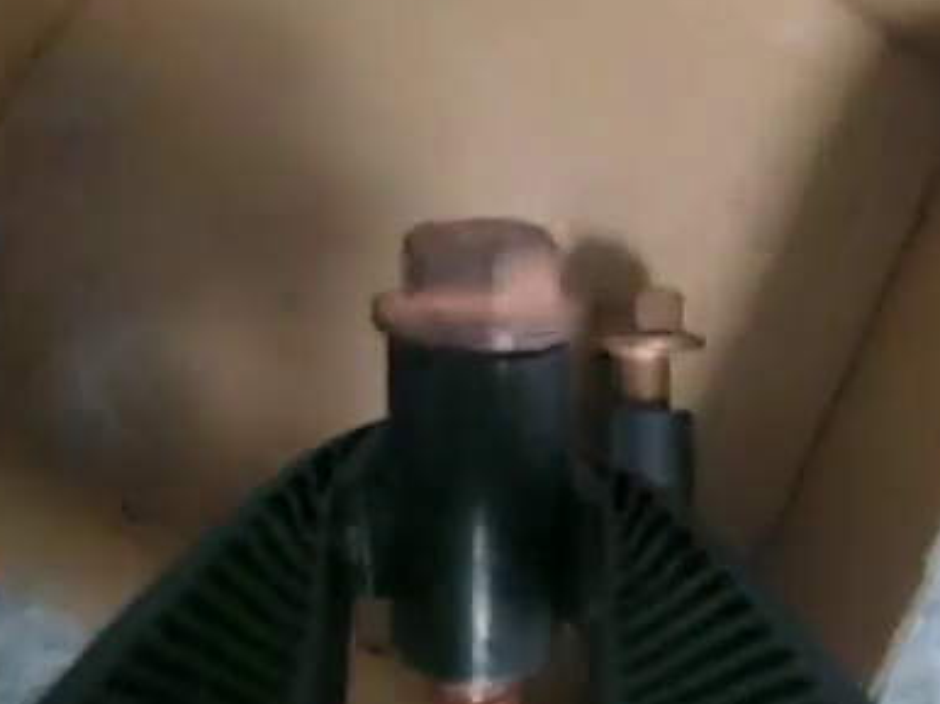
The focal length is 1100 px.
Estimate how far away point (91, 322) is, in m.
0.18
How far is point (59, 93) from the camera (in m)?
0.19
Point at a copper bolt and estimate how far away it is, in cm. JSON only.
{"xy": [644, 352], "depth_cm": 18.5}
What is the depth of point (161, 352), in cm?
18.5
